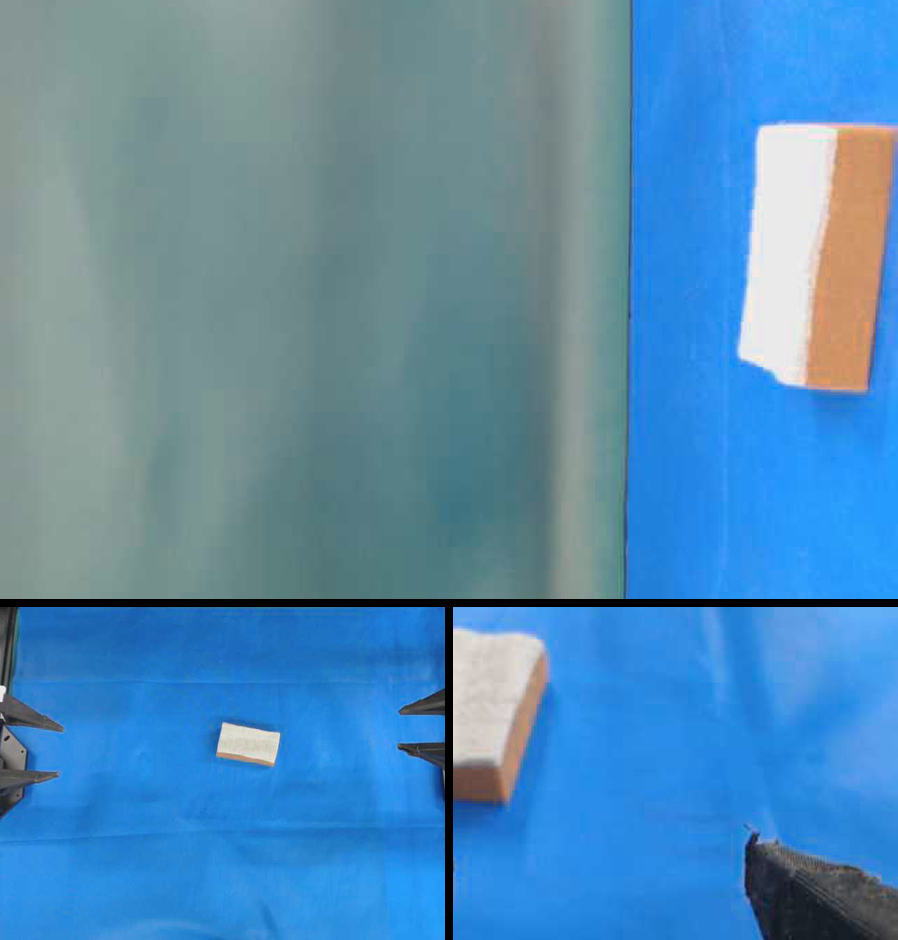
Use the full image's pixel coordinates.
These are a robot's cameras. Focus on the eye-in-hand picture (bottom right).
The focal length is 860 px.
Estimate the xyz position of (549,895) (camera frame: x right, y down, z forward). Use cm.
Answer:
(-5.8, 5.6, 39.0)

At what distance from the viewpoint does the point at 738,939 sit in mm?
378

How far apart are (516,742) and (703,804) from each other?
0.336 feet

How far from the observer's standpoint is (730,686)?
51.2 centimetres

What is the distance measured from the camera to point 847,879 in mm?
133

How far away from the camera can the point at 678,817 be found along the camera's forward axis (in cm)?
43.1

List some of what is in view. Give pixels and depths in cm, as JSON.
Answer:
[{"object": "small rectangular sponge", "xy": [473, 711], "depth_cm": 44.3}]

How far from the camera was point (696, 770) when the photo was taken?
0.457 metres

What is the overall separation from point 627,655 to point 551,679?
0.165ft

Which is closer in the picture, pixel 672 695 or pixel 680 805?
pixel 680 805

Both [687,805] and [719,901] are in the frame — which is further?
[687,805]

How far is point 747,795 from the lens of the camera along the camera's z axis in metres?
0.445

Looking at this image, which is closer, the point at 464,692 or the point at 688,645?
the point at 464,692

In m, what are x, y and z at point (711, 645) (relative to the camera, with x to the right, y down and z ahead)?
(0.022, -0.079, 0.541)

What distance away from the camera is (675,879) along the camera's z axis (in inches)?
15.80

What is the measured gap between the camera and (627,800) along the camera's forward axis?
0.439 meters

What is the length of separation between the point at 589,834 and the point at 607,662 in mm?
142

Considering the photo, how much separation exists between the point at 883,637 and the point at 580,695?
0.193 m
